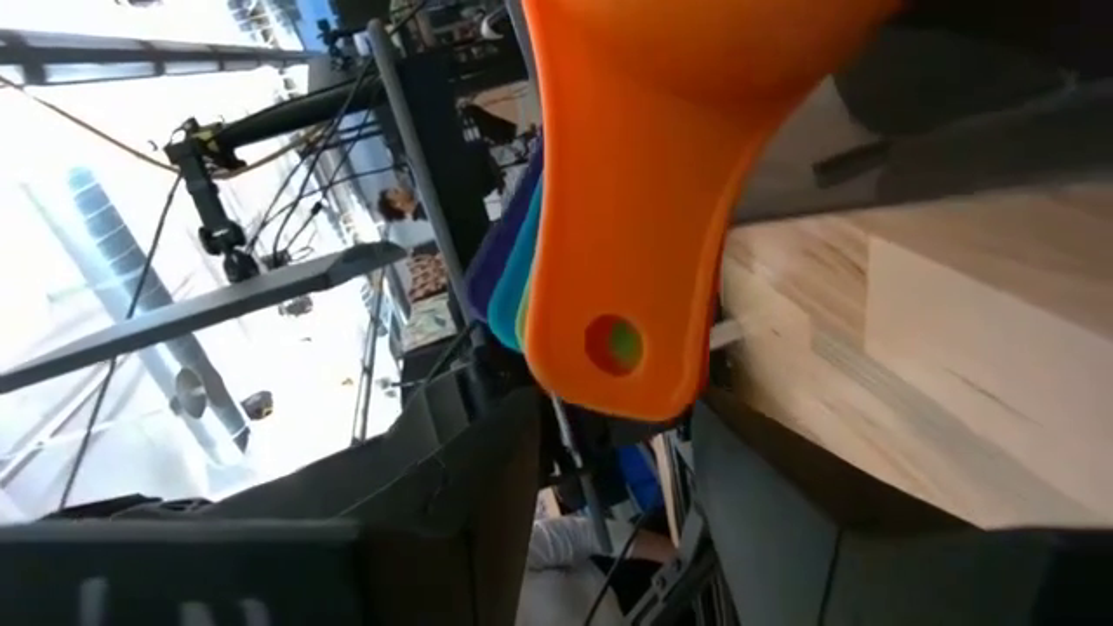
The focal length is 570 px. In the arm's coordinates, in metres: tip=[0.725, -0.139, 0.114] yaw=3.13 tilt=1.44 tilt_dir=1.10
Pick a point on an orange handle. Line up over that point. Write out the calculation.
Orange handle: at (607, 339)
Spot straight below the gripper: (1056, 286)
Error right in the image ≈ -0.013 m
Error up in the image ≈ 0.021 m (measured in the arm's xy plane; from this camera angle, the point appears below the landing spot)
Image right, in the arm's axes = (cos(yaw), sin(yaw)) = (cos(3.13), sin(3.13)) = (-1.000, 0.012)
Image up, in the arm's axes = (-sin(yaw), cos(yaw)) = (-0.012, -1.000)
Move = error right × image right + error up × image up = -0.013 × (-1.000, 0.012) + 0.021 × (-0.012, -1.000) = (0.013, -0.021) m
Goal = tip + move = (0.725, -0.139) + (0.013, -0.021) = (0.738, -0.160) m
Distance to move = √(0.013² + (-0.021)²) = 0.025 m
Lined up already (within 0.02 m)? 0.025 ≥ 0.02, so no
